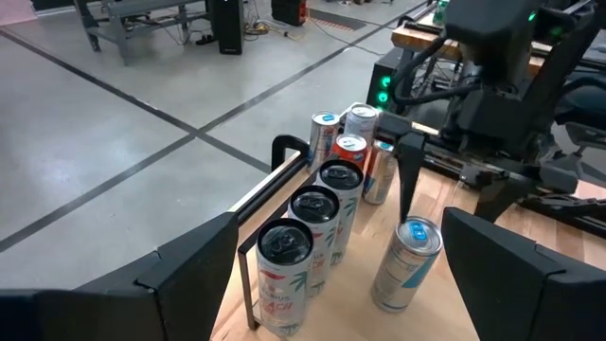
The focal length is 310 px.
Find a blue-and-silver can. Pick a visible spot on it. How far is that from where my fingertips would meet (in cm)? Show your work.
Where the fingertips would meet: pixel (333, 226), depth ≈ 11.0 cm
Blue-and-silver can: pixel (407, 265), depth ≈ 34.3 cm
Ahead = object depth - fingertip depth = 34.3 - 11.0 = 23.3 cm
Right of the fingertips ≈ 10.5 cm
Down from the fingertips ≈ 8.5 cm
Distance = √(ahead² + right² + down²) = √(23.3² + 10.5² + 8.5²) = 26.9 cm
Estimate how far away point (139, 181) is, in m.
1.818
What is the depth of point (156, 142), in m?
2.110
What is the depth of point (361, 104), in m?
0.669
